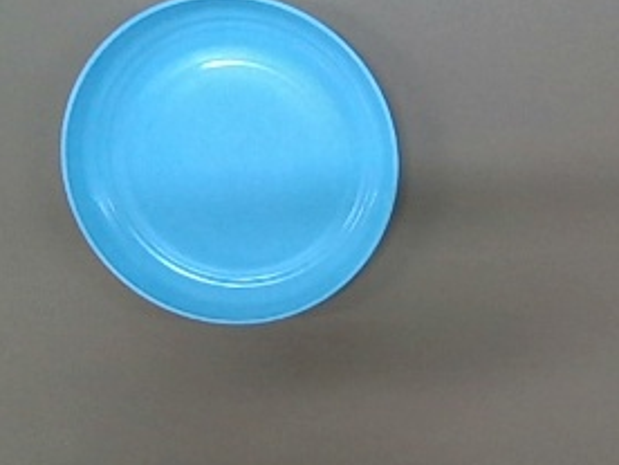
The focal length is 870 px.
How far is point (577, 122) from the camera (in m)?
0.533
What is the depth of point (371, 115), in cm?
51.2
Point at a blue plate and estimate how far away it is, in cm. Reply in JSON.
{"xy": [227, 133], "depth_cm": 52.1}
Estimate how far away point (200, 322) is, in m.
0.555
